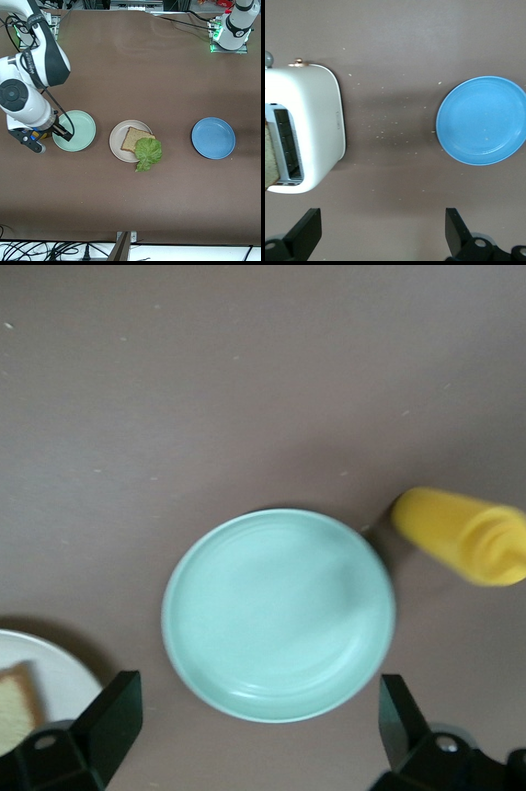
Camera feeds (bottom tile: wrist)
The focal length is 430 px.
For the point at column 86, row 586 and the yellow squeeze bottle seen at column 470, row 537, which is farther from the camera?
the point at column 86, row 586
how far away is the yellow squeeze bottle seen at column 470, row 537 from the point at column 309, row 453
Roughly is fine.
approx. 17 centimeters
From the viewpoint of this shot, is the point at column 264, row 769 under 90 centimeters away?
yes
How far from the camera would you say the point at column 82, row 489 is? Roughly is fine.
approx. 37 centimeters
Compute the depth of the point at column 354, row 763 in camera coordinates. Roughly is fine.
approx. 43 centimeters
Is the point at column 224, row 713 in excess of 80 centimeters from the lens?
no
